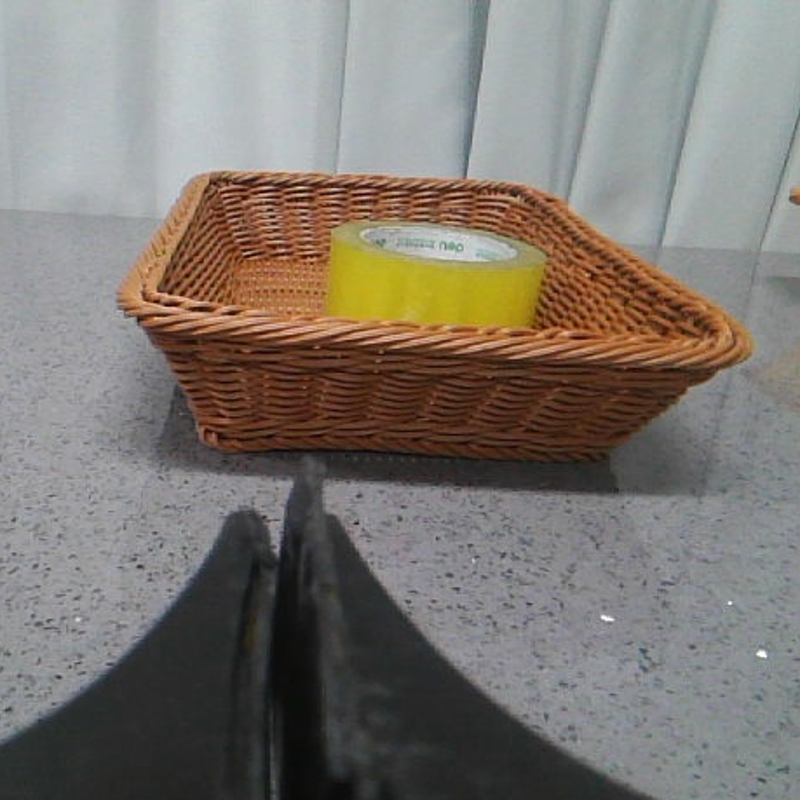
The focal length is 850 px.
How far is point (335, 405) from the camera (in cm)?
33.1
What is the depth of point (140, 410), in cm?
38.7
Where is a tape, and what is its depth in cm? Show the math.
Position in the image: (431, 274)
Edge pixels: (330, 266), (540, 281)
Span in pixels = √((540 - 330)² + (281 - 266)²) = 211 px
Physical span ≈ 10.3 cm
Depth = focal length · physical span / span in pixels = 850 · 10.3 / 211 = 41.5 cm
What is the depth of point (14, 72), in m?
0.719
